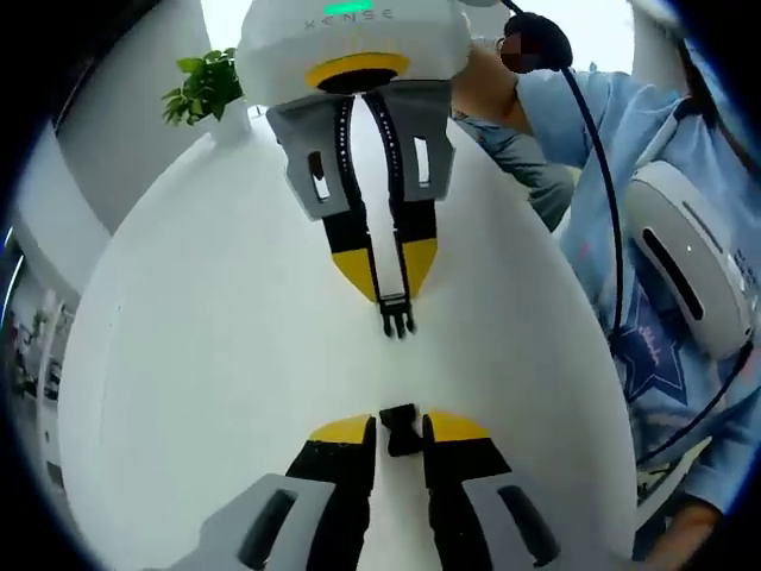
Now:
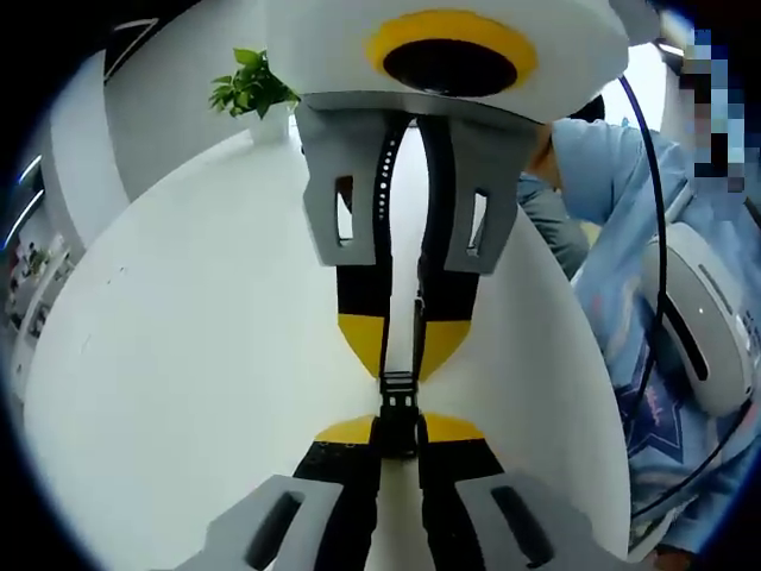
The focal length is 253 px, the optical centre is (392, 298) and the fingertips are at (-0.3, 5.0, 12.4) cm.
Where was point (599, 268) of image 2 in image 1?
[581, 214]
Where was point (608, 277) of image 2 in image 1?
[591, 223]
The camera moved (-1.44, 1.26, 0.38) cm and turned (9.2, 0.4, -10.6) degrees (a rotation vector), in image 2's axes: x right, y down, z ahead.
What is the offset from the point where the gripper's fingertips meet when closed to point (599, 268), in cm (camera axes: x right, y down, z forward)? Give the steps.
In image 1: (581, 214)
Lens distortion: too large to triangulate
Depth by eye ~ 19.9 cm
Right of the camera ~ 22.0 cm
Down from the camera ~ -3.3 cm
Offset = (right, down, depth) - fingertips = (22.0, -3.3, 19.9) - (-0.3, 5.0, 12.4) = (22.3, -8.3, 7.5) cm
If I closed now, would that point be between the fingertips? no
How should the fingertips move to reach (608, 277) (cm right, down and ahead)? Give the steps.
In image 1: (591, 223)
Lens distortion: too large to triangulate
Depth by eye ~ 18.2 cm
Right of the camera ~ 21.5 cm
Down from the camera ~ -2.1 cm
Offset = (right, down, depth) - fingertips = (21.5, -2.1, 18.2) - (-0.3, 5.0, 12.4) = (21.8, -7.1, 5.8) cm
If I closed now, would that point be between the fingertips? no
